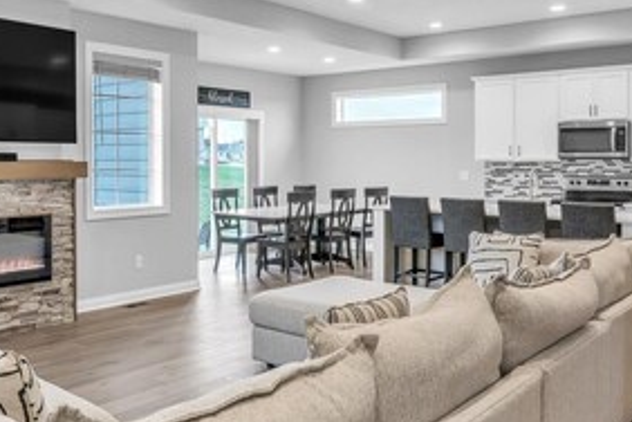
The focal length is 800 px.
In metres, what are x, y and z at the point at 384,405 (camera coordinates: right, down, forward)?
(0.15, 0.43, 1.75)

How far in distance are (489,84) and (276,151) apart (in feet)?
10.5

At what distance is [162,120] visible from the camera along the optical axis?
25.2 feet

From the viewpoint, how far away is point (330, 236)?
9.38m

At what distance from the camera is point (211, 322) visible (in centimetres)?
645

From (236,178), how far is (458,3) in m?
4.24

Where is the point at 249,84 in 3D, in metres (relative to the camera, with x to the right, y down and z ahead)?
(-0.92, -1.69, 11.03)

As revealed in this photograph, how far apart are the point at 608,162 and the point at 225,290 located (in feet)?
14.5

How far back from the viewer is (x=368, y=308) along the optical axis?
215cm

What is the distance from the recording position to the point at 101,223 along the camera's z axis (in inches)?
278

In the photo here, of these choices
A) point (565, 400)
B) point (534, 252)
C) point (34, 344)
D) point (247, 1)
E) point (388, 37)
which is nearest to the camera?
point (565, 400)

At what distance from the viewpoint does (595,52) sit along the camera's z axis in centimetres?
957

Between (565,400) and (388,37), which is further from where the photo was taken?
(388,37)

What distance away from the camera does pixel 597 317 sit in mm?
3305

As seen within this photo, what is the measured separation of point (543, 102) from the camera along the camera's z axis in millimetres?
9435

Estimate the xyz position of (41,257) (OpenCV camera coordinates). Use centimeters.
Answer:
(-224, 37, 630)

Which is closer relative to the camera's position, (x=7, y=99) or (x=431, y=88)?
(x=7, y=99)

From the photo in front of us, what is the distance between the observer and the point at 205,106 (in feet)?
34.0

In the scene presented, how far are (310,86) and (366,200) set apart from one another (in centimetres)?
210

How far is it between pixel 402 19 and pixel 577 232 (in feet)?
11.6

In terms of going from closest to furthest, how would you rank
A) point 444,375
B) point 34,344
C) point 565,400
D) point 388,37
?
point 444,375, point 565,400, point 34,344, point 388,37

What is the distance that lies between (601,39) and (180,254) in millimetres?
4921

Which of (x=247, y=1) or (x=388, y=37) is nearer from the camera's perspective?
(x=247, y=1)
